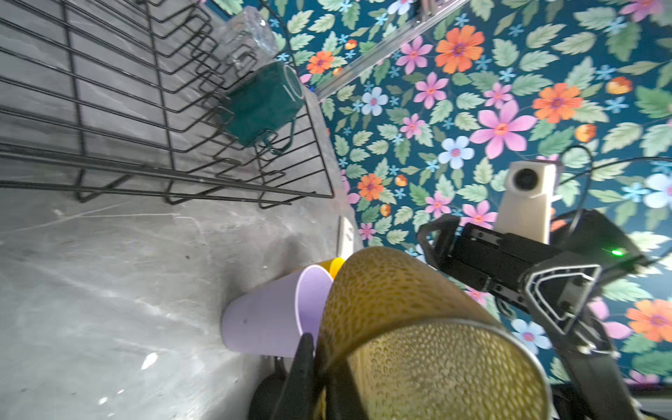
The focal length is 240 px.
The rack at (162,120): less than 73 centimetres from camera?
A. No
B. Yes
B. Yes
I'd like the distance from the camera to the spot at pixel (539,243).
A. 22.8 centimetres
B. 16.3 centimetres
A. 22.8 centimetres
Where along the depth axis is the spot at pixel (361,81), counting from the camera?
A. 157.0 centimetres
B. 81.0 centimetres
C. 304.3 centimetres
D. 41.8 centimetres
B. 81.0 centimetres
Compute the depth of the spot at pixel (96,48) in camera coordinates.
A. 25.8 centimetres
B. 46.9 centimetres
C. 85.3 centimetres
A. 25.8 centimetres
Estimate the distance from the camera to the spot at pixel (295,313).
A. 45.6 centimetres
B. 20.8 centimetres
B. 20.8 centimetres
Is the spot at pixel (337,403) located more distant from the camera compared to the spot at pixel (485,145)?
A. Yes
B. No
B. No
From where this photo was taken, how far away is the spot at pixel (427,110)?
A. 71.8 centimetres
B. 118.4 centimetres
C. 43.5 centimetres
A. 71.8 centimetres
